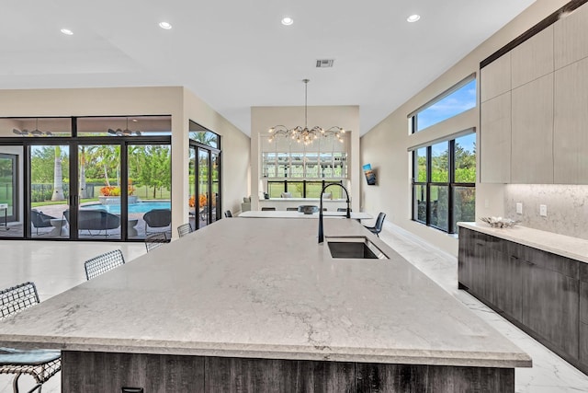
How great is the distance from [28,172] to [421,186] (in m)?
8.61

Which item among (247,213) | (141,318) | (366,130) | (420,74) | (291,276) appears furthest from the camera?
(366,130)

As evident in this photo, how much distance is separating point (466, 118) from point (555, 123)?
7.44ft

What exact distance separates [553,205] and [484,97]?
1569mm

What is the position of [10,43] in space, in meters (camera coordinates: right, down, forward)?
(-4.41, -2.37, 4.84)

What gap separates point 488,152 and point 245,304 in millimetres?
3850

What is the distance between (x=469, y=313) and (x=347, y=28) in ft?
12.5

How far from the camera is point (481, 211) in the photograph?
173 inches

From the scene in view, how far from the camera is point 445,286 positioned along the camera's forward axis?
151 inches

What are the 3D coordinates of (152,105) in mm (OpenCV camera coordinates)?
(-2871, -1852, 6332)

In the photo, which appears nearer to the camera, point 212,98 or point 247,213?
point 247,213

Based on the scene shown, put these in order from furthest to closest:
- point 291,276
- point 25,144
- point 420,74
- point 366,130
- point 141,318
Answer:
point 366,130 → point 25,144 → point 420,74 → point 291,276 → point 141,318

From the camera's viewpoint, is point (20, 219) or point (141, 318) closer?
point (141, 318)

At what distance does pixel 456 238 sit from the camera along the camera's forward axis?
5.13 m

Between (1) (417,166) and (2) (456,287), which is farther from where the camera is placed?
(1) (417,166)

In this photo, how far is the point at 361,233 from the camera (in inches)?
99.9

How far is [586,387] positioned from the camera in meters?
1.97

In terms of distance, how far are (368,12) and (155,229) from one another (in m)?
5.58

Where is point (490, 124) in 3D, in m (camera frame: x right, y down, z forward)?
(2.34, -0.86, 3.72)

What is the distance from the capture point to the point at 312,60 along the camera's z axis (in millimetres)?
4898

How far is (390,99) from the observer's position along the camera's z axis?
23.7 ft

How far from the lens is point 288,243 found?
6.98 feet

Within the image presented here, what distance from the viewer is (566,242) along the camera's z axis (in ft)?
8.08
